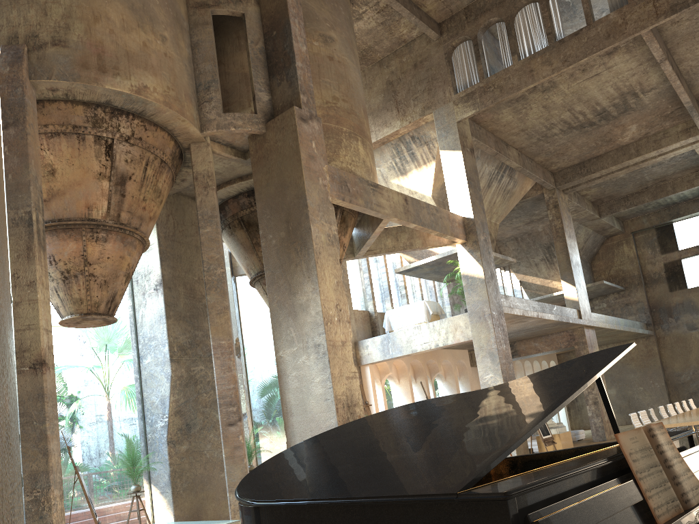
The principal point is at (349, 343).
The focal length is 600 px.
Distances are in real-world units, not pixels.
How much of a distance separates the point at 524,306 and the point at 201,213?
1039cm

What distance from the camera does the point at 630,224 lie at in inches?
1101

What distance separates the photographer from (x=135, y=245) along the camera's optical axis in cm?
921

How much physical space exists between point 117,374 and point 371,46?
36731 millimetres

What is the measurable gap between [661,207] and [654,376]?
7.62 metres

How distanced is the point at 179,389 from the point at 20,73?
549 cm

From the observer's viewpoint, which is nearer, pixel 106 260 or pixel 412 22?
pixel 106 260

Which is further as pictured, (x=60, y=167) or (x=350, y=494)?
(x=60, y=167)

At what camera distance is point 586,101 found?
16.3 m

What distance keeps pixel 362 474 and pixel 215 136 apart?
9.15 meters

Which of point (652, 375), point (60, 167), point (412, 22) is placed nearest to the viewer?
point (60, 167)

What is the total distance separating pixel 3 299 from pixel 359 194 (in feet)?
36.5

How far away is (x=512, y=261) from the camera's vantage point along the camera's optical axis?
19512mm

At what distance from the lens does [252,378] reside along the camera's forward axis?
170ft

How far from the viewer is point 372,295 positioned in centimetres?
1863

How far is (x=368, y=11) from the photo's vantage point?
1481cm

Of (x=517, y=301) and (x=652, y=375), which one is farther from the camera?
(x=652, y=375)

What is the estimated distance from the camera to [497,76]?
572 inches

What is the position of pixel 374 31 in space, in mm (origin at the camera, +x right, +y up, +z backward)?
(646, 8095, -15555)

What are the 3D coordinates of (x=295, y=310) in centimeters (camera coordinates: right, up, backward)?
(-82, 50, -907)

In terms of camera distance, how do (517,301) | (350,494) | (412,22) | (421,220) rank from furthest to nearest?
1. (517,301)
2. (412,22)
3. (421,220)
4. (350,494)

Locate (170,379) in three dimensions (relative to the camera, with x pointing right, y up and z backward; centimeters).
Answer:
(-318, -64, -1068)

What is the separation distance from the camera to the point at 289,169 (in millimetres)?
9219
